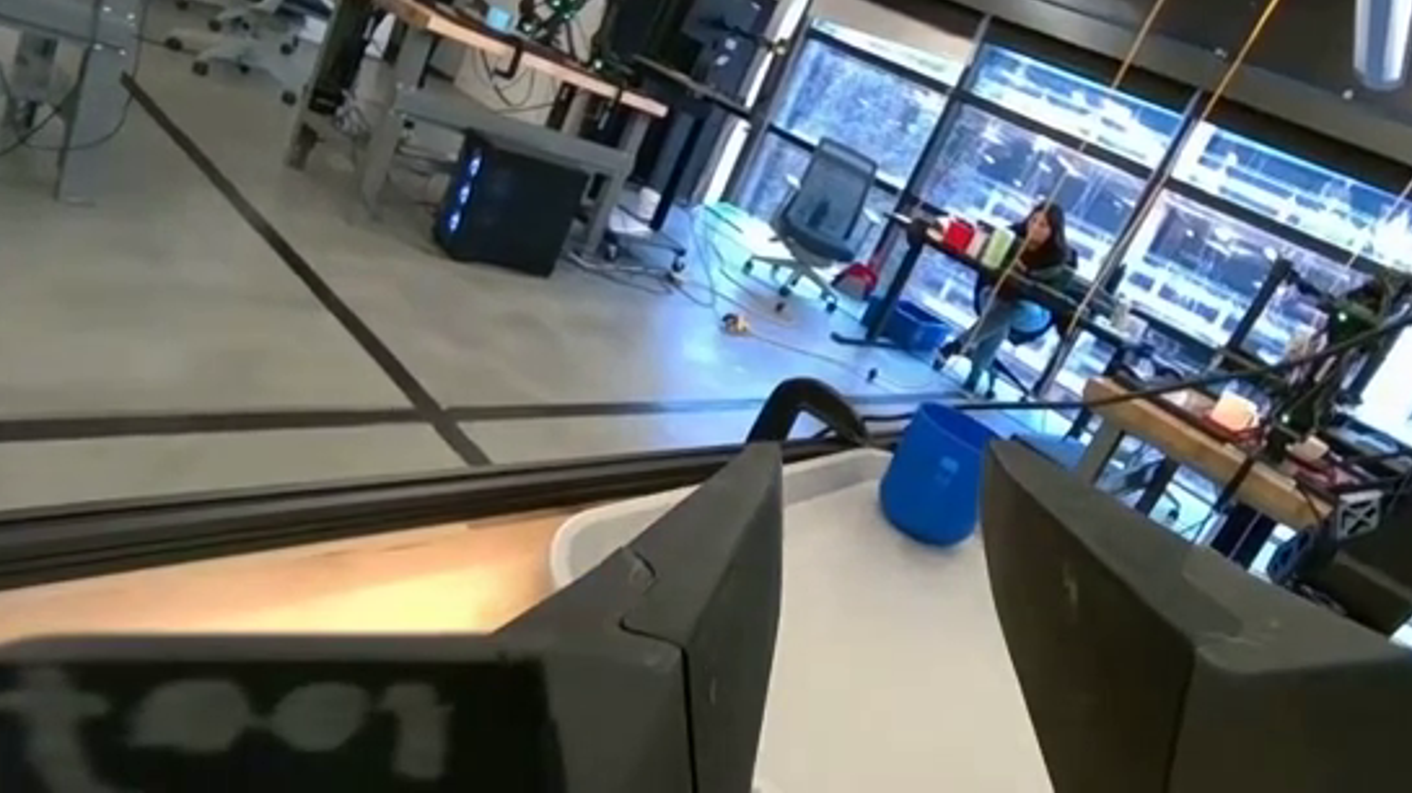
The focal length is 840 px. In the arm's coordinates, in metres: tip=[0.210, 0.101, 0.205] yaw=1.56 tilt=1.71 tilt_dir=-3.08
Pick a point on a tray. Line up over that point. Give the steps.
Tray: at (897, 713)
Going straight down, the gripper lands: below the picture
Gap right in the picture ≈ 0.138 m
Gap up in the picture ≈ 0.290 m
Picture right, in the arm's axes = (cos(yaw), sin(yaw)) = (cos(1.56), sin(1.56)) = (0.011, 1.000)
Picture up, in the arm's axes = (-sin(yaw), cos(yaw)) = (-1.000, 0.011)
Move = gap right * picture right + gap up * picture up = 0.138 * (0.011, 1.000) + 0.290 * (-1.000, 0.011) = (-0.288, 0.141) m
Target = tip + move = (0.210, 0.101) + (-0.288, 0.141) = (-0.078, 0.242) m
Length of the move = sqrt((-0.288)^2 + 0.141^2) = 0.321 m
Already lined up (within 0.02 m)? 0.321 >= 0.02, so no
